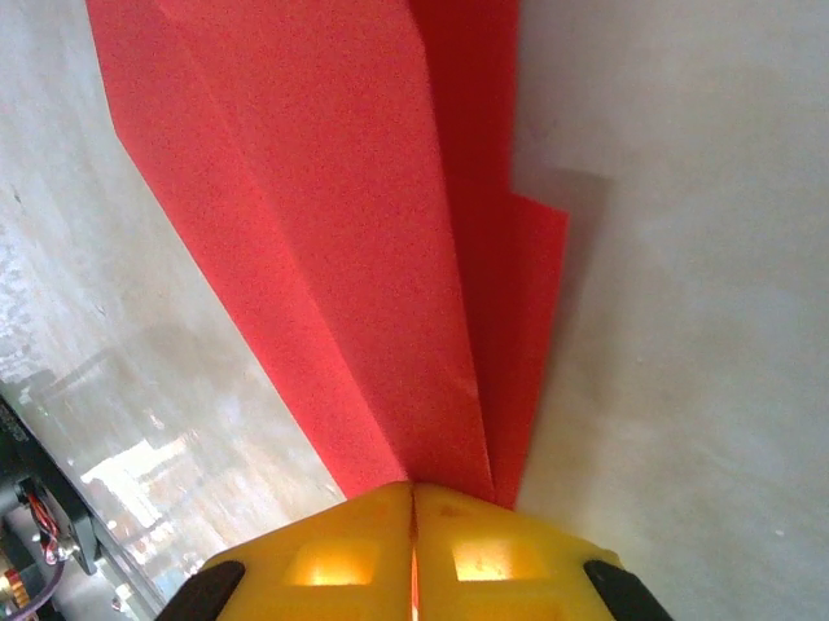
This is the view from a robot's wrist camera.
wrist view, how much up or down to line the jaws with the red paper seen at column 275, row 122?
=> 6.6 cm up
How far left or right should I steer the arm to line up with the red paper seen at column 275, row 122?
=> 2.1 cm left
How far does the TCP still need to travel forward to reach the level of the red paper seen at column 275, row 122?
=> 1.1 cm
